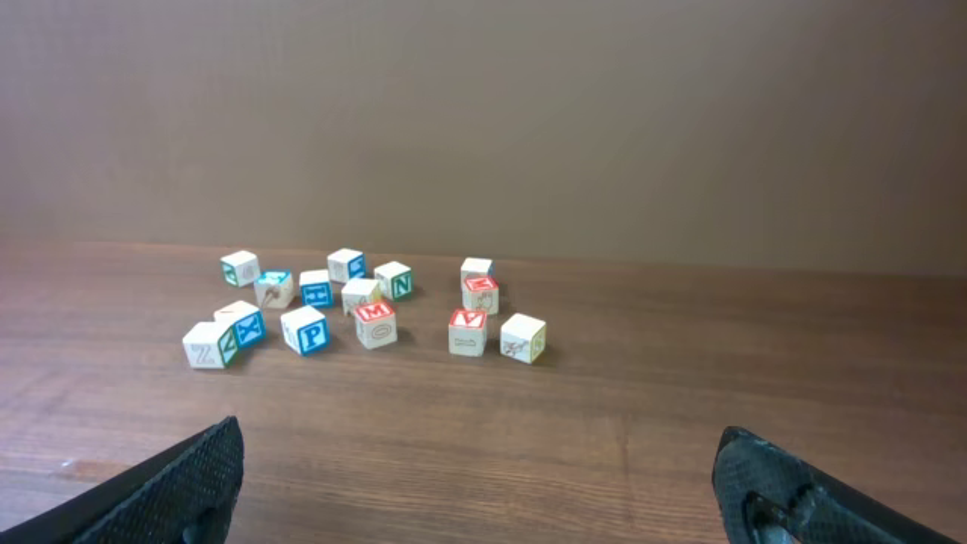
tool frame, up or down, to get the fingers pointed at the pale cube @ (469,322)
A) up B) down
B) down
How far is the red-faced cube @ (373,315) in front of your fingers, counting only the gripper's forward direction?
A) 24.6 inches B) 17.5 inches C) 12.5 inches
C) 12.5 inches
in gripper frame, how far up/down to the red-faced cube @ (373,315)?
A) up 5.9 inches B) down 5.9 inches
B) down 5.9 inches
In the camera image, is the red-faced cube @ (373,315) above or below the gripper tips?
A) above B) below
A) above
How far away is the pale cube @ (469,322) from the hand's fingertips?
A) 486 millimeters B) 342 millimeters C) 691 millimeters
B) 342 millimeters
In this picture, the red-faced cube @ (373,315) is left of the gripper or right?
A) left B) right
A) left
